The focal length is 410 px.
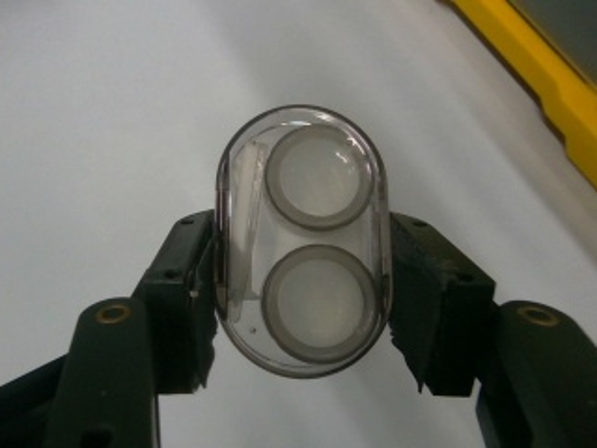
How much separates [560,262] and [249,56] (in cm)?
20.8

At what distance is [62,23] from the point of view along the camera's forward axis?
0.806 feet

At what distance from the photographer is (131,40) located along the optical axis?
24.5 cm

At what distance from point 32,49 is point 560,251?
1.081ft

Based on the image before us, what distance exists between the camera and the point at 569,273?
8.79 inches

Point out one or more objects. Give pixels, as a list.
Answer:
- clear oval case [303, 234]

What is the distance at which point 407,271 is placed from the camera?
0.085 m

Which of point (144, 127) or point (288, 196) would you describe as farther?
point (144, 127)

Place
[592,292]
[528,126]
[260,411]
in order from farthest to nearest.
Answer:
[528,126] → [592,292] → [260,411]

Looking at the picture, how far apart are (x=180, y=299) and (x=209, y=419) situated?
15.2cm

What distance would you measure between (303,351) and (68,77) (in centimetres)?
24.0

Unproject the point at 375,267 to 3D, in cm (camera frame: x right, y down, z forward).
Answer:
(1.6, 0.9, 8.5)

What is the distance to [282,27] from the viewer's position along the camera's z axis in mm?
253

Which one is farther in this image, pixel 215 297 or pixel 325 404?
pixel 325 404

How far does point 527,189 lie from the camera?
0.234 metres

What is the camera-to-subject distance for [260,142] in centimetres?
8.6

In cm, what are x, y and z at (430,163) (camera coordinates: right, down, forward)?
(7.3, -3.4, 23.5)

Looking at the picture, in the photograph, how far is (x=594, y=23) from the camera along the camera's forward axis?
20.3 cm
